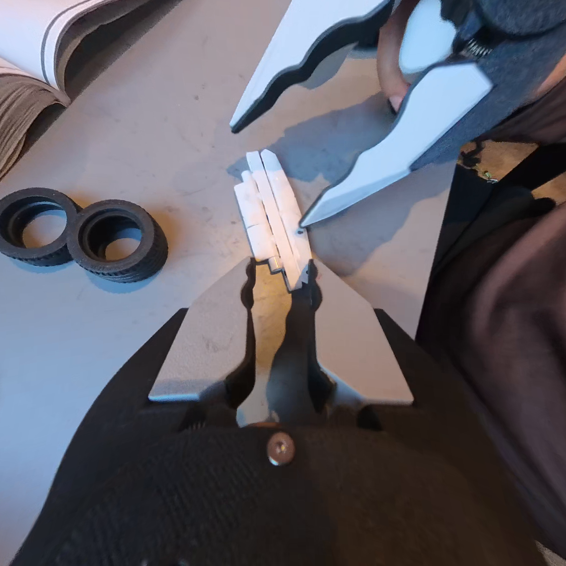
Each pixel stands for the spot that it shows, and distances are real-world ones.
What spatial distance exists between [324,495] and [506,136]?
1.051 ft

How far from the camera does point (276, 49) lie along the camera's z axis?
0.381ft

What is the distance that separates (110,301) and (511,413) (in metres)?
0.29

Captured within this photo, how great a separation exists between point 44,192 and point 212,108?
122mm

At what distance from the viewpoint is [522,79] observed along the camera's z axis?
9.6 cm

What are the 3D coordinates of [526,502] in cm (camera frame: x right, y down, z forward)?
(18.7, 16.9, 18.3)

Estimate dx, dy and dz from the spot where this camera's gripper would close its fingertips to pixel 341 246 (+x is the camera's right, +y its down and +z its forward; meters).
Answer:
(0.042, -0.011, 0.017)

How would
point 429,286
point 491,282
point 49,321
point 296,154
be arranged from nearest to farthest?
point 49,321, point 296,154, point 491,282, point 429,286

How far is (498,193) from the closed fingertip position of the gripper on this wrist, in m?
0.32

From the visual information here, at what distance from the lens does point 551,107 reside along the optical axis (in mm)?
185

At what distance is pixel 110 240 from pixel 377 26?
180 mm

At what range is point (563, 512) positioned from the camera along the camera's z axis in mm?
160

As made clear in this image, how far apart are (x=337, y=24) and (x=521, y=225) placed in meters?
0.27

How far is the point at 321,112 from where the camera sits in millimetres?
193

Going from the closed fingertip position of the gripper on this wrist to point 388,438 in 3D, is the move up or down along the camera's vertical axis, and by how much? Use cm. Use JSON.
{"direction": "down", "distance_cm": 5.0}

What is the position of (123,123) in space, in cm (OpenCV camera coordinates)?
(-10.9, -11.0, 16.3)

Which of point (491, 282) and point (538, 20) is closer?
point (538, 20)

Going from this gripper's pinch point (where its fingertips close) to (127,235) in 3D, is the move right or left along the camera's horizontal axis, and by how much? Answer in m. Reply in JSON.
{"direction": "left", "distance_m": 0.096}

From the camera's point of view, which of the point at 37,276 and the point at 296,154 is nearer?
the point at 37,276

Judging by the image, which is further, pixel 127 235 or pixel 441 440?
pixel 127 235

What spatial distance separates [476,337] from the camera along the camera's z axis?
208mm

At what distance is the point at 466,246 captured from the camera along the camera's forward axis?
0.926 ft

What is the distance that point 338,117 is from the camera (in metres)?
0.20

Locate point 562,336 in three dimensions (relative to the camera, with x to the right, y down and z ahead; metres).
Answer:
(0.190, 0.036, 0.162)

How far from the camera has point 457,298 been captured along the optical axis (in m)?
0.24

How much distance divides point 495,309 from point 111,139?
322 mm

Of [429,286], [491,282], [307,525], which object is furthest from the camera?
[429,286]
